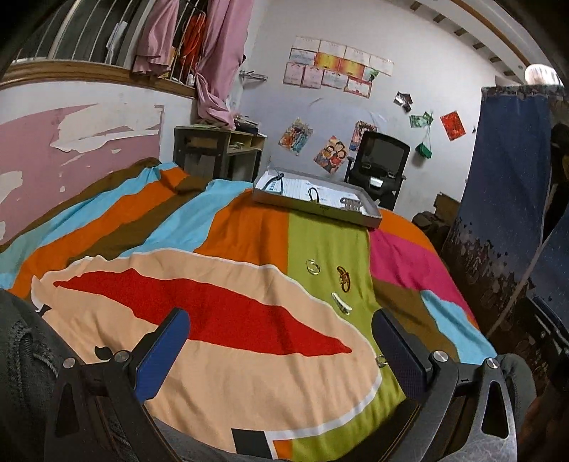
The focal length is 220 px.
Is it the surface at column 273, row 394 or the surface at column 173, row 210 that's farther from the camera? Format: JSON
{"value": "surface at column 173, row 210"}
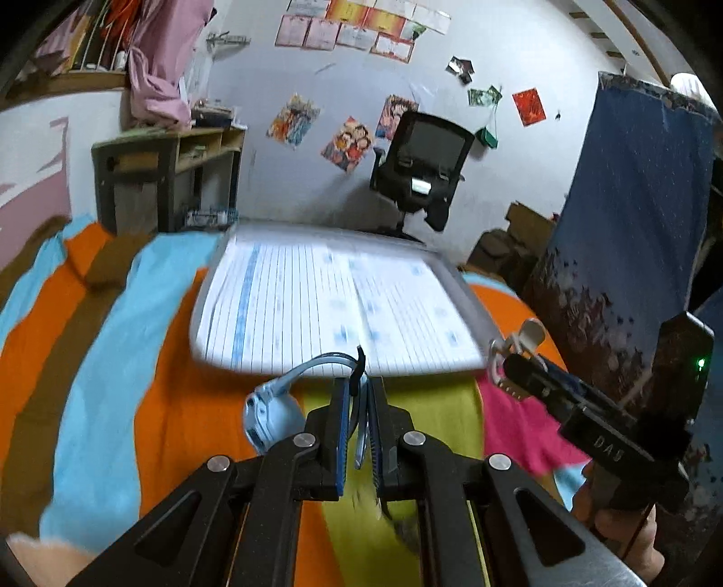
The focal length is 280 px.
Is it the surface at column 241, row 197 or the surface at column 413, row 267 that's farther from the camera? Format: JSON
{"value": "surface at column 241, row 197"}
